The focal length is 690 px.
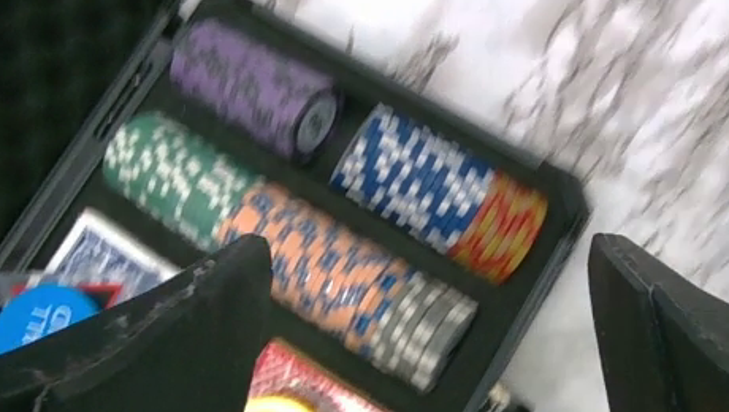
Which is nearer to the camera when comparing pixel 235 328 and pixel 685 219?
pixel 235 328

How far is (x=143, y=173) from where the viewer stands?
30.7cm

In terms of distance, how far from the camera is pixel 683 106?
12.40 inches

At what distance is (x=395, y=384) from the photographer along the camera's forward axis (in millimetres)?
277

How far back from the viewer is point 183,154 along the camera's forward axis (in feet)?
1.004

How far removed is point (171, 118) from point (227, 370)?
22.3cm

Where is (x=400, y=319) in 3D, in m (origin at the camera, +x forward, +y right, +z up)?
(0.265, 0.014, -0.043)

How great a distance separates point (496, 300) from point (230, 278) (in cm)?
16.7

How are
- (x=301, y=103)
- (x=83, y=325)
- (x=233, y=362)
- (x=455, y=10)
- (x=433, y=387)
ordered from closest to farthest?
(x=83, y=325)
(x=233, y=362)
(x=433, y=387)
(x=301, y=103)
(x=455, y=10)

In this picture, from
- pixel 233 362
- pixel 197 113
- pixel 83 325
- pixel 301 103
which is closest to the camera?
pixel 83 325

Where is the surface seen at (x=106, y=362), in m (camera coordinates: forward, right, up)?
(0.087, -0.030, -0.018)

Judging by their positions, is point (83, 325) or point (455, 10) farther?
point (455, 10)

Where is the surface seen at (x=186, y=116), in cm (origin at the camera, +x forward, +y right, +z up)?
(32.6, -8.0, 4.1)

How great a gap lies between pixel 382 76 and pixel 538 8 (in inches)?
4.01

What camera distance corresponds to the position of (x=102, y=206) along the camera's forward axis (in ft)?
1.076

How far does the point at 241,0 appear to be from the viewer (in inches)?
12.98

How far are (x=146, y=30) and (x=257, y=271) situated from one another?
0.751 ft

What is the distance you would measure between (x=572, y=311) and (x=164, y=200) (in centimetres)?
18.8

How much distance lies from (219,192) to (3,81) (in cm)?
12.6

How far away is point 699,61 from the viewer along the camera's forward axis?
12.45 inches

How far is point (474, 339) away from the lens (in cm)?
27.2

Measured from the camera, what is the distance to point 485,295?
27.5 centimetres

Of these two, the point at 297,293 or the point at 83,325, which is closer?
the point at 83,325
